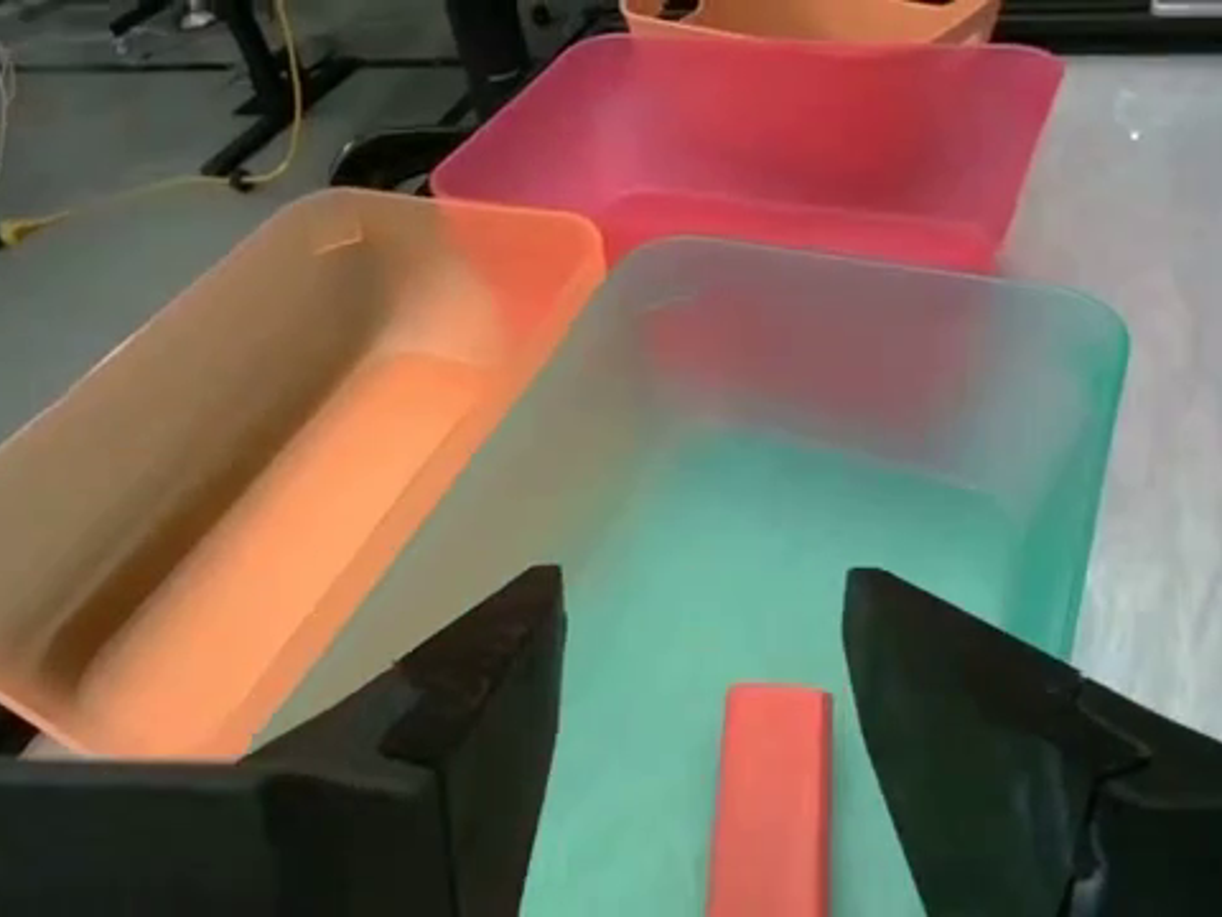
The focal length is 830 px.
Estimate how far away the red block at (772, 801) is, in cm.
17.5
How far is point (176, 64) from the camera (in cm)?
318.7
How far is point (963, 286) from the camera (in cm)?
20.5
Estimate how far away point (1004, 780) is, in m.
0.067
